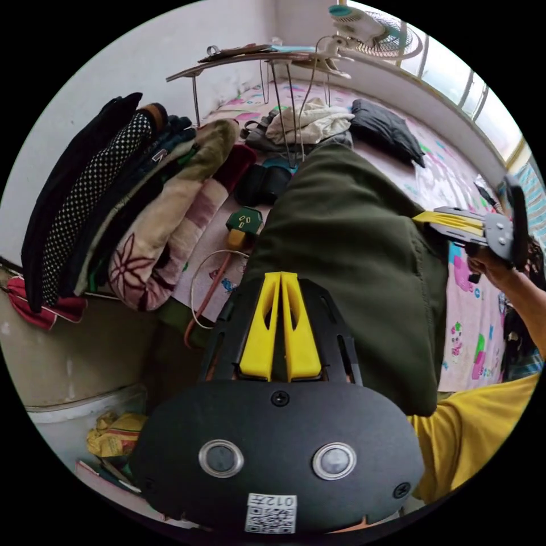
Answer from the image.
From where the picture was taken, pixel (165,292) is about 34 cm away.
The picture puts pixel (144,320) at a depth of 111 cm.
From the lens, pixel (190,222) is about 35 cm away.
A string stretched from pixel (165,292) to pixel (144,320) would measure 123 cm.
